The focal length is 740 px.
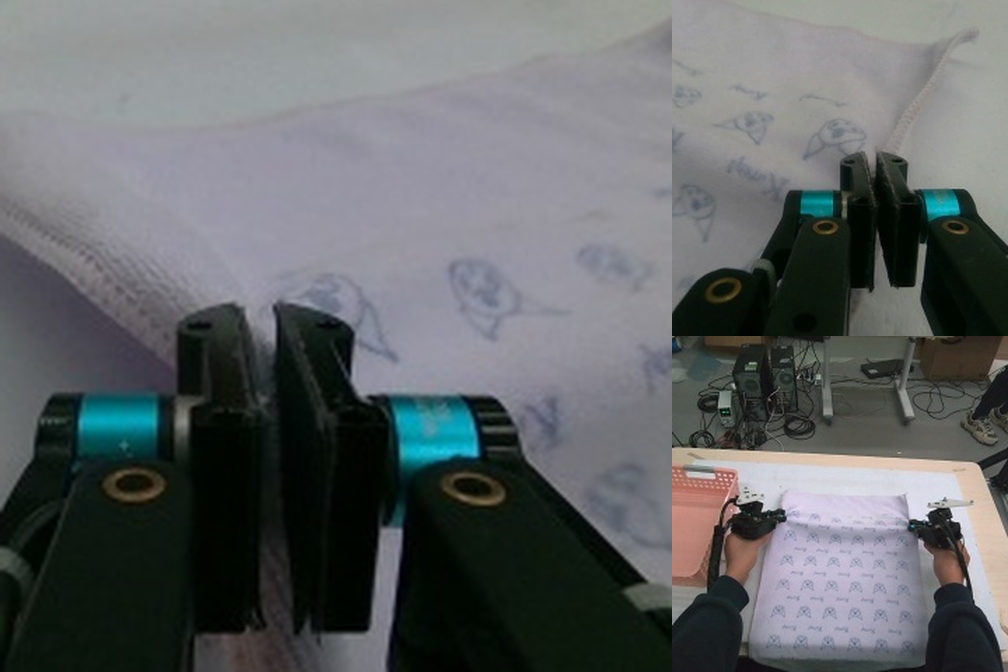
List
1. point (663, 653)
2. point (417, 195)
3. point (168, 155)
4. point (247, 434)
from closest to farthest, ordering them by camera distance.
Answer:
point (663, 653) < point (247, 434) < point (168, 155) < point (417, 195)

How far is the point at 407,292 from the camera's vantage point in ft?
0.615

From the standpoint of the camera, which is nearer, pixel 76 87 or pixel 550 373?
pixel 550 373

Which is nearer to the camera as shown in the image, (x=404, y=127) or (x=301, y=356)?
(x=301, y=356)

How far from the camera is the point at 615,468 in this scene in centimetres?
19.0

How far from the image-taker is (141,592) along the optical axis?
56 millimetres

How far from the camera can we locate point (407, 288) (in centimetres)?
18.8

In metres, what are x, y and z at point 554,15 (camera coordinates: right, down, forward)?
(0.098, -0.148, 0.366)

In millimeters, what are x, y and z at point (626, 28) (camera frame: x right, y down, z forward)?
(132, -144, 380)

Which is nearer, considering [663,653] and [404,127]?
[663,653]

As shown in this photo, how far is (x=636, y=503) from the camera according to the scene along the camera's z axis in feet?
0.621

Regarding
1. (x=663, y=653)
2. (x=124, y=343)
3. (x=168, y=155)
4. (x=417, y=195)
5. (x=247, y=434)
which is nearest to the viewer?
(x=663, y=653)

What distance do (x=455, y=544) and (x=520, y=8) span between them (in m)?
0.346

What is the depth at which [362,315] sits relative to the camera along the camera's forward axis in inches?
7.01

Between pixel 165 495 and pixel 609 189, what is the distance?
0.757 ft

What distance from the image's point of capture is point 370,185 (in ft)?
0.761

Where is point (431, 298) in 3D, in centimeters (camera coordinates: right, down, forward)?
(2.2, -0.9, 18.9)

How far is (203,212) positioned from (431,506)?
0.145 metres

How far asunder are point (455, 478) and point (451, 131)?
0.205 meters

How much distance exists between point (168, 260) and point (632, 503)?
0.122m

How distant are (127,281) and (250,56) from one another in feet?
0.507

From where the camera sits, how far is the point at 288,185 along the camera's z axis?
0.724 feet

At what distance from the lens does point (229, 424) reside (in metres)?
0.081
